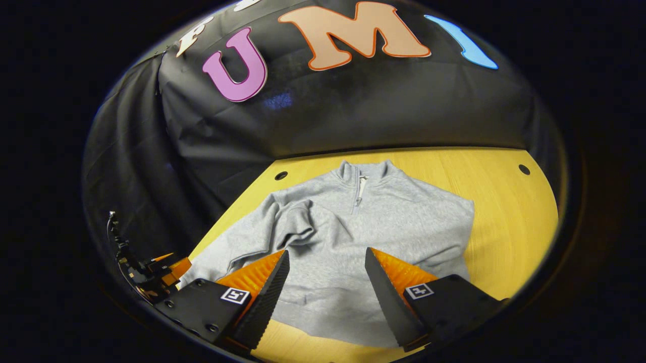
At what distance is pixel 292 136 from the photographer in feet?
1.79

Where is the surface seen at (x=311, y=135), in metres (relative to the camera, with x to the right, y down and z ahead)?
(-0.042, -0.195, 0.527)

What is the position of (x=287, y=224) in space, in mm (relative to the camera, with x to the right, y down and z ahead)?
(-65, 78, 278)

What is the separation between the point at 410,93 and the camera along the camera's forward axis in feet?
1.06

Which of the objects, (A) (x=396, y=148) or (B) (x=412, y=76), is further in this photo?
(A) (x=396, y=148)

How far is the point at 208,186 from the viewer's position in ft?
2.44

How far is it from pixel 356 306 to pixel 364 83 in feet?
1.77

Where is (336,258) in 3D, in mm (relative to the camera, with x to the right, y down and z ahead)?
(20, 126, 222)

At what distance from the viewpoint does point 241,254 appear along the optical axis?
28.7cm

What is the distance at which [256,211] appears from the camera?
0.42m

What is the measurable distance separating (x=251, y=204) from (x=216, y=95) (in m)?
0.50

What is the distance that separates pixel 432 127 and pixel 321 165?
1.310ft

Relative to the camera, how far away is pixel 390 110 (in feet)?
1.25

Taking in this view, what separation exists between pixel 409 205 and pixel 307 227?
19.3 centimetres

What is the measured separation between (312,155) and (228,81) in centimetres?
47.5

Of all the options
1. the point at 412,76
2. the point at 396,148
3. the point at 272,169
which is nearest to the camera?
the point at 412,76

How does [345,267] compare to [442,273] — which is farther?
[345,267]

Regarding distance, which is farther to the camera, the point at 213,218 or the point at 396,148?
the point at 213,218

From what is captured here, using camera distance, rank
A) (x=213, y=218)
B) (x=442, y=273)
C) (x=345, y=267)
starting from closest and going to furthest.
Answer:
(x=442, y=273) < (x=345, y=267) < (x=213, y=218)

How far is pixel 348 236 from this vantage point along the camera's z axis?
26.8cm

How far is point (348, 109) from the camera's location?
422 millimetres

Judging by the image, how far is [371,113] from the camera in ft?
1.35

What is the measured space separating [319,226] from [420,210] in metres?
0.18
